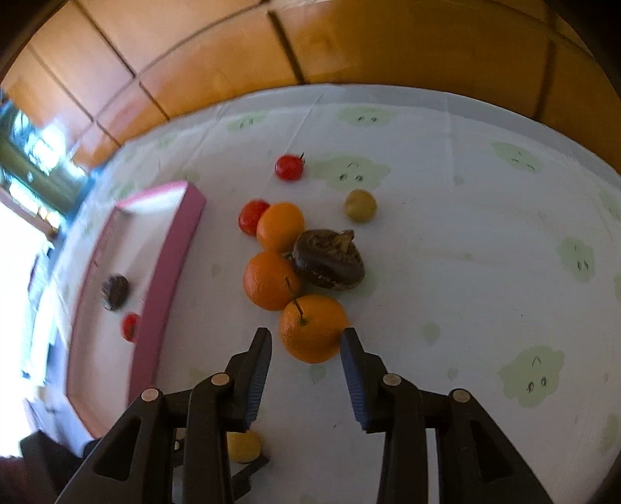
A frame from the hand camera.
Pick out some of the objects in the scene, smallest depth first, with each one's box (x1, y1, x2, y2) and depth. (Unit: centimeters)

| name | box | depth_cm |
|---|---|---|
| orange fruit | [279, 294, 349, 364] | 12.3 |
| dark brown mushroom | [292, 229, 365, 290] | 13.3 |
| orange fruit | [243, 250, 302, 311] | 14.2 |
| orange fruit | [257, 202, 305, 254] | 16.2 |
| yellow round fruit | [345, 189, 377, 223] | 16.2 |
| red cherry tomato | [122, 312, 140, 342] | 17.1 |
| red cherry tomato | [238, 199, 270, 236] | 18.3 |
| dark brown mushroom | [101, 274, 130, 311] | 19.5 |
| red cherry tomato | [275, 154, 304, 181] | 19.7 |

